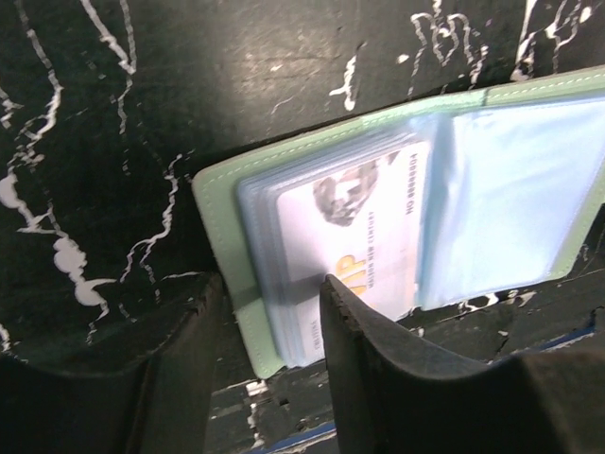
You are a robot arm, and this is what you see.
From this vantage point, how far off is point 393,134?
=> approximately 13.5 cm
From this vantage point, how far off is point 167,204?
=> approximately 12.6 cm
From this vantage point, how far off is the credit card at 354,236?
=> approximately 14.6 cm
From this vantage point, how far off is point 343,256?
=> approximately 14.9 cm
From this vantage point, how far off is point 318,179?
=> approximately 12.7 cm
